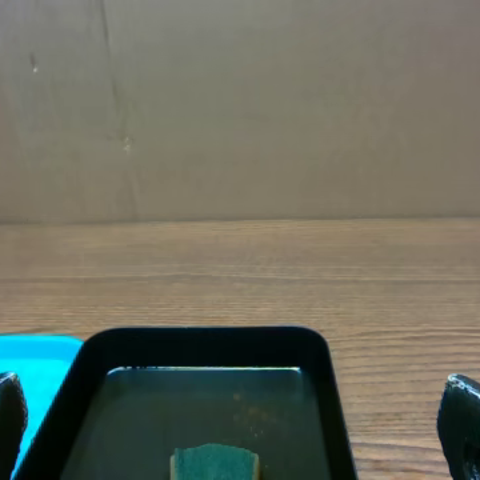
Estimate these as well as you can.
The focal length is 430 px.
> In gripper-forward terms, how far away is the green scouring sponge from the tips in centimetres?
10.5
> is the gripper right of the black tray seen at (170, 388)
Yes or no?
Yes.
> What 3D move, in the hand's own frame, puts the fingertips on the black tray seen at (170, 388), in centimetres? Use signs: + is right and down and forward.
-4.8, 17.6, 18.7
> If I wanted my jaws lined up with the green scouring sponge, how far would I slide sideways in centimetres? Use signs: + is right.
-0.6
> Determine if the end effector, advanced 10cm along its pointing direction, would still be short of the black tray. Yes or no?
Yes.
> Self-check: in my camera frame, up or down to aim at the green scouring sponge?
down
